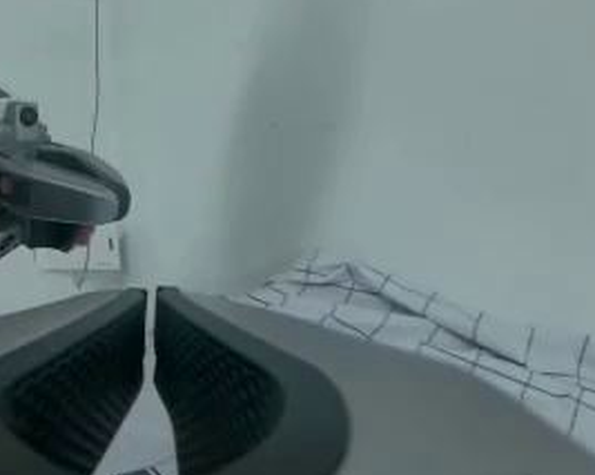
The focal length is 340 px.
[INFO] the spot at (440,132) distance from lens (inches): 17.5
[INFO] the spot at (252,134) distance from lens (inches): 25.3
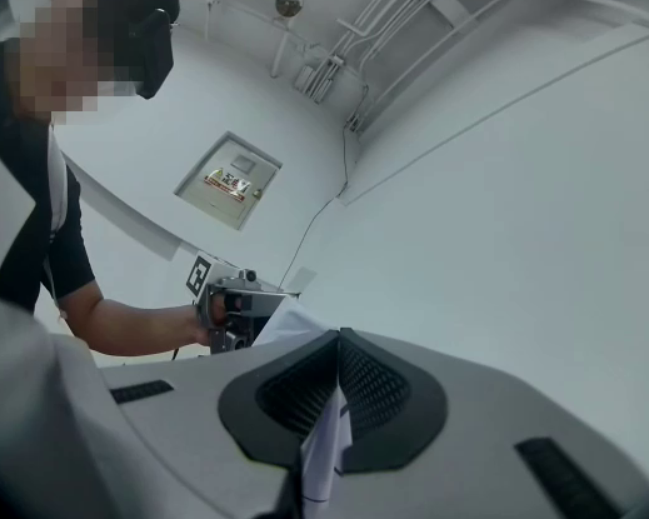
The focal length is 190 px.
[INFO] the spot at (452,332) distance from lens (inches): 12.5
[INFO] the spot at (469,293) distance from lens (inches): 12.4
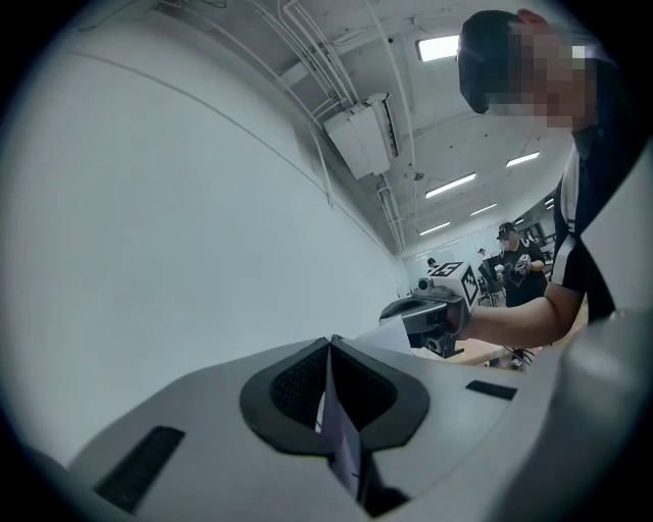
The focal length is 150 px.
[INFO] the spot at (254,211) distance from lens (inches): 18.3
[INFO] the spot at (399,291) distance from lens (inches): 121.4
